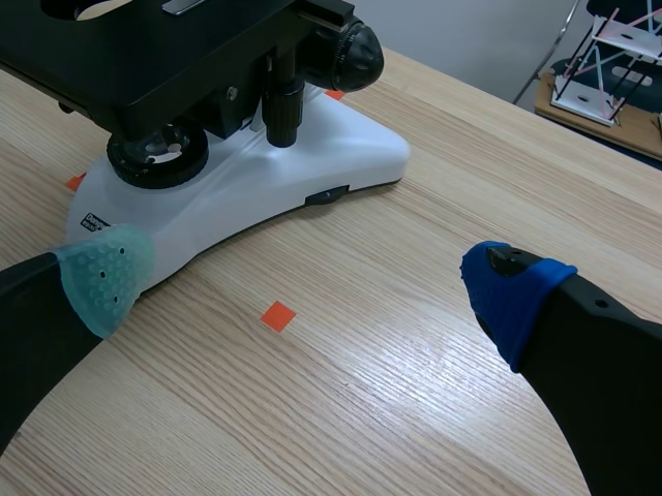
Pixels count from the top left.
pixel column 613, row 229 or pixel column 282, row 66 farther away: pixel column 613, row 229
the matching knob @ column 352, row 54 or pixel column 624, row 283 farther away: pixel column 624, row 283
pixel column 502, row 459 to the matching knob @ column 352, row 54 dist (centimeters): 28.9
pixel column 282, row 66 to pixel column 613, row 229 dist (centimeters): 37.2
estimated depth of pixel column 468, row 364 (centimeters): 31.1
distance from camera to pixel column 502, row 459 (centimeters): 27.5
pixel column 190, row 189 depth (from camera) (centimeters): 27.9
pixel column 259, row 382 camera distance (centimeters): 28.2
